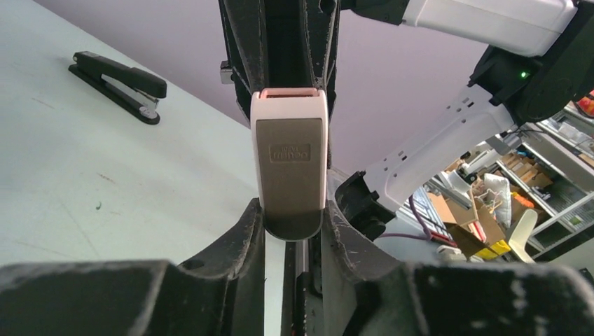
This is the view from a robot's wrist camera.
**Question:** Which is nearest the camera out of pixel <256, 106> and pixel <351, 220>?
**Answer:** Pixel <256, 106>.

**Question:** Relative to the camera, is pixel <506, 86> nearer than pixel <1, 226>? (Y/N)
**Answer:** N.

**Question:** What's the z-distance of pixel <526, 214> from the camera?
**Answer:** Approx. 2.988 meters.

